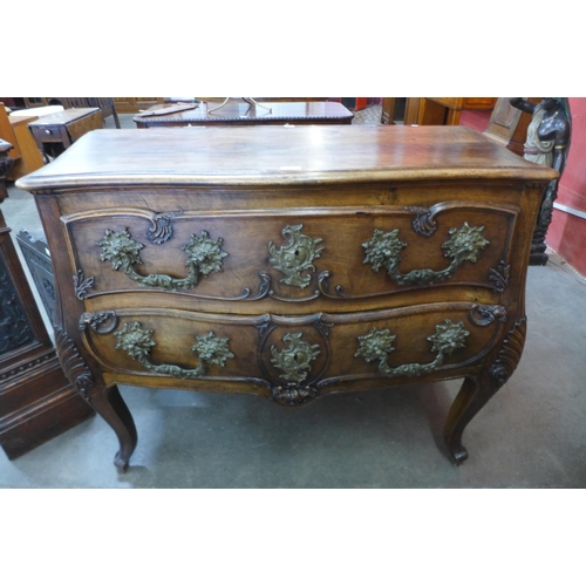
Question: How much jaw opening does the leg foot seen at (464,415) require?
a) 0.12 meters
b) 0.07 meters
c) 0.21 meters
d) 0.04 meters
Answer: b

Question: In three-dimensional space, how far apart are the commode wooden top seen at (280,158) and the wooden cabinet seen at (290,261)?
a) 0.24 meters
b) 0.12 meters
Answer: a

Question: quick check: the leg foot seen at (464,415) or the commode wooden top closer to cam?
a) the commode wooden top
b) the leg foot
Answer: a

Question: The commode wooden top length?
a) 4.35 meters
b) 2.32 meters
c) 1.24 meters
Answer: c

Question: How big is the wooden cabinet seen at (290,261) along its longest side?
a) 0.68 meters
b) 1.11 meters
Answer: b

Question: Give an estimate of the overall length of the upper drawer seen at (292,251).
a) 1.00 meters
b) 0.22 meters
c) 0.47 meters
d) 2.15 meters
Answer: a

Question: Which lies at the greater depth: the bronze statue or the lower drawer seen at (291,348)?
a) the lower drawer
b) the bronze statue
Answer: b

